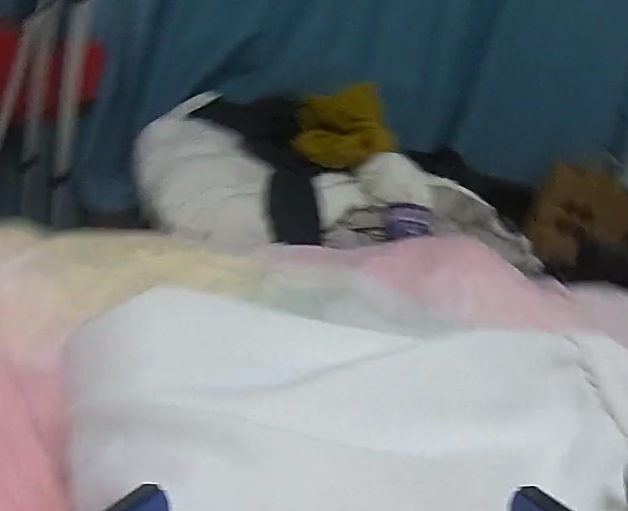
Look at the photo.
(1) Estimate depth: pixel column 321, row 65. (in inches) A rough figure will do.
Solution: approx. 65 in
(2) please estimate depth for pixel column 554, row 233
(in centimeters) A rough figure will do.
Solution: approx. 175 cm
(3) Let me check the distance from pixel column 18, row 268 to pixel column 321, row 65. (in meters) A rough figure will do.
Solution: approx. 1.30 m
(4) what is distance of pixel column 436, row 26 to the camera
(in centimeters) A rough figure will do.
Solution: approx. 168 cm
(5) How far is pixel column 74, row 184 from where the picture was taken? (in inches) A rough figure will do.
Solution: approx. 60 in
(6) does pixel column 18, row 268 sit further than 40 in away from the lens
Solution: nope
